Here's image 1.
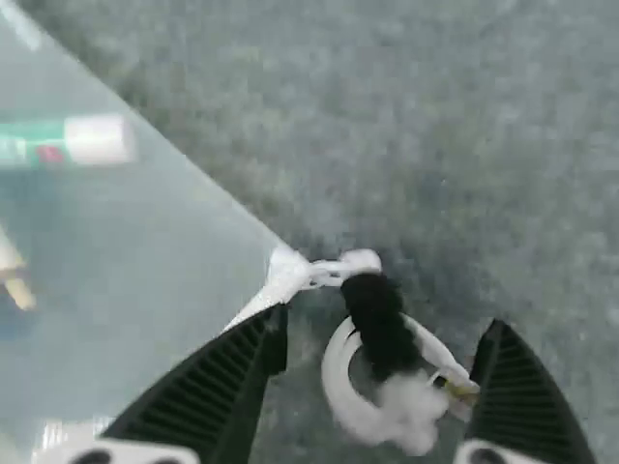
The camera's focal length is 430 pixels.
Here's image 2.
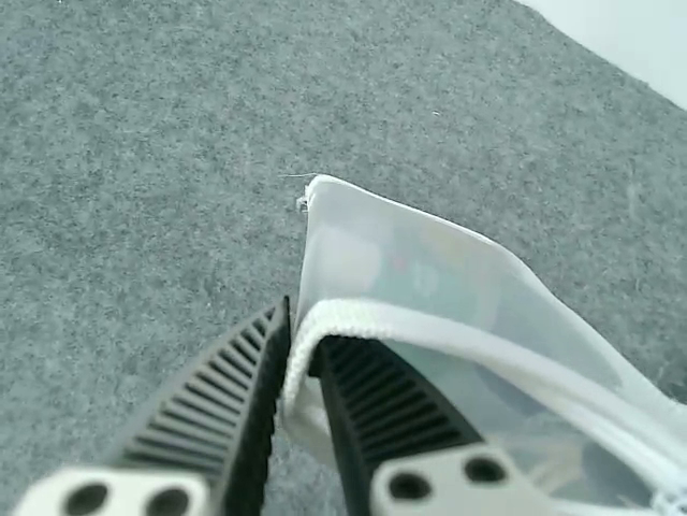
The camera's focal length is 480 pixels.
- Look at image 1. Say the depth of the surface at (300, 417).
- I'd estimate 17.0 centimetres.
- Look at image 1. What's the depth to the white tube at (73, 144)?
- It's roughly 17.2 centimetres from the lens.
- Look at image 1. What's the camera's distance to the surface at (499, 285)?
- The depth is 18.6 centimetres.
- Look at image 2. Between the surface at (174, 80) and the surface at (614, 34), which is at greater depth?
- The farther one is the surface at (614, 34).
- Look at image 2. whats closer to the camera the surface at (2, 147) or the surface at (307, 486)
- It's the surface at (307, 486).
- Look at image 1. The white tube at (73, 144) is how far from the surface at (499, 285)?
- It comes to 18.3 centimetres.
